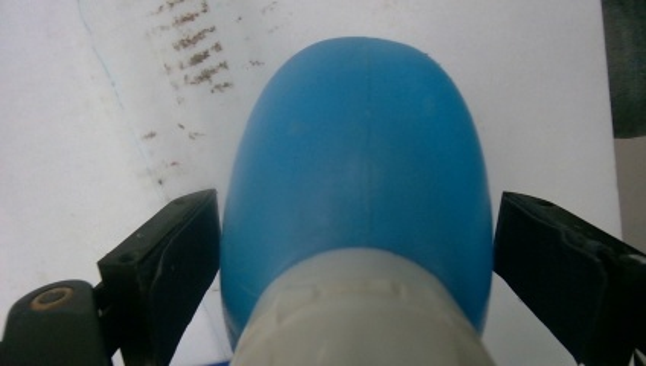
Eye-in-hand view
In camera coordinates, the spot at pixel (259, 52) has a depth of 204 millimetres.
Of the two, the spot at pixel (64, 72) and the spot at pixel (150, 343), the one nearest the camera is the spot at pixel (150, 343).
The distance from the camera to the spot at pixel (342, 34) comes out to 200 millimetres.
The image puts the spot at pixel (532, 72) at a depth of 201 millimetres.
